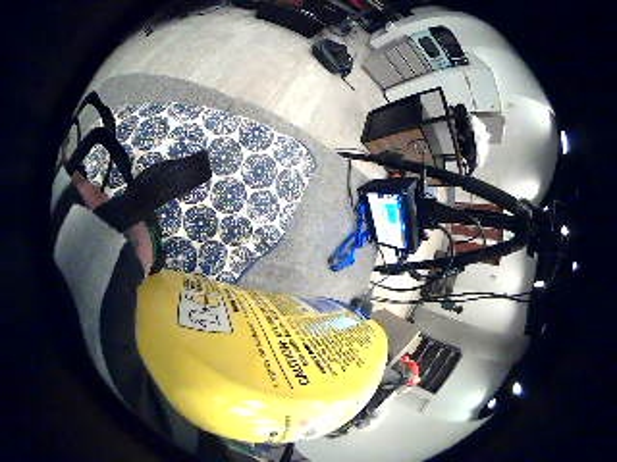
> Pick the farther one: the spot at pixel (386, 108) or the spot at pixel (429, 255).
the spot at pixel (429, 255)
> How far away does the spot at pixel (361, 301) sit from the point where this was shot? Round it.
roughly 0.30 meters
> delta depth the spot at pixel (315, 172) vs the spot at pixel (270, 191)? Round it.
roughly 0.06 meters
> Give me the depth of the spot at pixel (211, 262). Round it.
roughly 0.14 meters
> So how far away from us is the spot at pixel (268, 226) in this picture? Round it.
roughly 0.18 meters
> What is the distance between the spot at pixel (268, 226) and the spot at pixel (386, 108), measured point to point? Round it.
roughly 1.47 meters
